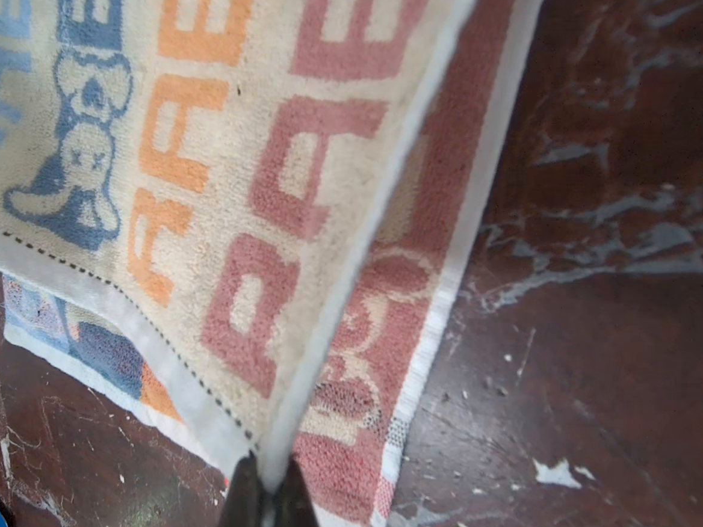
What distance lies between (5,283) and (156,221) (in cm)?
16.7

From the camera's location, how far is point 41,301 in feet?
0.696

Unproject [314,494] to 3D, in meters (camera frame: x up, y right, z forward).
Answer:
(-0.093, -0.018, 0.181)

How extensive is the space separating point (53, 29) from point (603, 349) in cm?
23.5

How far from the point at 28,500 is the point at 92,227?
0.872 feet

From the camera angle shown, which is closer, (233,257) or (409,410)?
(233,257)

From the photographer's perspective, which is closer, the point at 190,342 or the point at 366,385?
the point at 190,342

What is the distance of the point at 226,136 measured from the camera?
0.134 metres

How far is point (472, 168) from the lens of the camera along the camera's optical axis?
13.1cm

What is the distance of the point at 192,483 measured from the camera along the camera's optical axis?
20.8 centimetres

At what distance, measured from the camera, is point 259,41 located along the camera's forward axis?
12.7 cm

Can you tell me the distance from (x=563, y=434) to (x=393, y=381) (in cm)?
5.1

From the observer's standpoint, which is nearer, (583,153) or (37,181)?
(583,153)

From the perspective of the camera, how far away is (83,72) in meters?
0.153

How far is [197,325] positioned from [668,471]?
0.142 metres

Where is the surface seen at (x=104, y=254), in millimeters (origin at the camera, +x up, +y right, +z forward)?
(3, -107, 159)

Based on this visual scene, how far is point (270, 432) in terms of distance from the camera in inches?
3.66

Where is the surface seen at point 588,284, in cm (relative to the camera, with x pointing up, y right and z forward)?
(-0.5, 6.4, 13.2)

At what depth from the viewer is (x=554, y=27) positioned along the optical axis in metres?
0.117

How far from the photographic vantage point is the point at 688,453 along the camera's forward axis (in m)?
0.136

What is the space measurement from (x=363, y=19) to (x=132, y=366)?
0.185m
